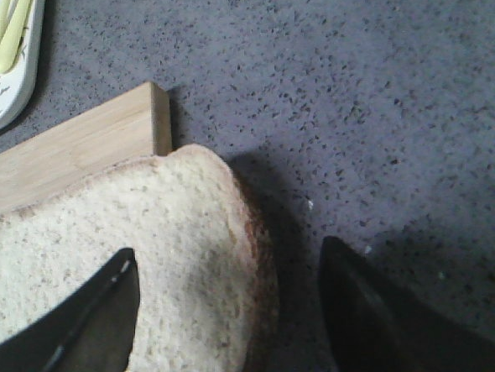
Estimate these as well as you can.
Question: Relative to where the hand is now, is the bread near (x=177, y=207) left or right?
Answer: left

Question: How far does the hand have to reach forward to get level with the wooden cutting board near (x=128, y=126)?
Answer: 11.1 centimetres

Question: Tell me whether the wooden cutting board is above or below the gripper axis in the wrist view, and how far.
Answer: up 1.2 centimetres

Question: Left or right of the gripper: the wooden cutting board?
Answer: left

Question: Say the depth of the bread.
Answer: 15.7 centimetres

